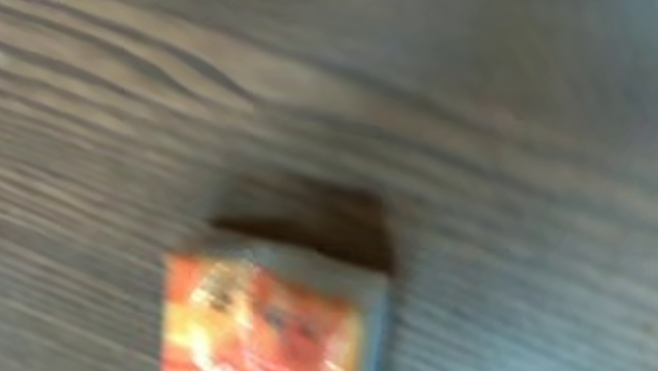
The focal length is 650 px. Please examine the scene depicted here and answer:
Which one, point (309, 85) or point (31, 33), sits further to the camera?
point (31, 33)

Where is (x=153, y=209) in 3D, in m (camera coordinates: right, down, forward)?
(-0.047, 0.007, 0.181)

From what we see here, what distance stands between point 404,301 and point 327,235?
0.03 metres

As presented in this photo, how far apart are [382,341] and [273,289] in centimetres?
3.7

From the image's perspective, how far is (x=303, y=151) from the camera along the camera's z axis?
0.16m

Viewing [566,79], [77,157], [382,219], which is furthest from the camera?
[77,157]

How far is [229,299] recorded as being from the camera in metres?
0.15

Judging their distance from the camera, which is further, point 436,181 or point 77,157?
point 77,157

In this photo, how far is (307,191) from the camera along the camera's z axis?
0.17 m

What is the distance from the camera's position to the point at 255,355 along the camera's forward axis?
15.1cm

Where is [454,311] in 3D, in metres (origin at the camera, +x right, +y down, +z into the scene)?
(0.032, 0.032, 0.160)

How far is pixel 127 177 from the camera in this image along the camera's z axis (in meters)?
0.18

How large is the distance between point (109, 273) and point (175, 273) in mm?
44

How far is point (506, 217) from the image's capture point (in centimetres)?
15.0

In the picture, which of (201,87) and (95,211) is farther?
(95,211)

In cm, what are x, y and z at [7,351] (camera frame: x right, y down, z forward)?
(-10.2, 5.3, 21.3)

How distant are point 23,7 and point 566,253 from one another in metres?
0.15

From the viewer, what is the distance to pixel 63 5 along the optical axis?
6.83 inches

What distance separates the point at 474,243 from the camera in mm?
154

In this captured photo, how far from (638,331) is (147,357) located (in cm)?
13.7

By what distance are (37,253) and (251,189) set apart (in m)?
0.07

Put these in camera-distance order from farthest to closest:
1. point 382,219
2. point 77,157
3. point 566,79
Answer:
point 77,157, point 382,219, point 566,79

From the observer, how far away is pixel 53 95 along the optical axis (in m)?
0.18
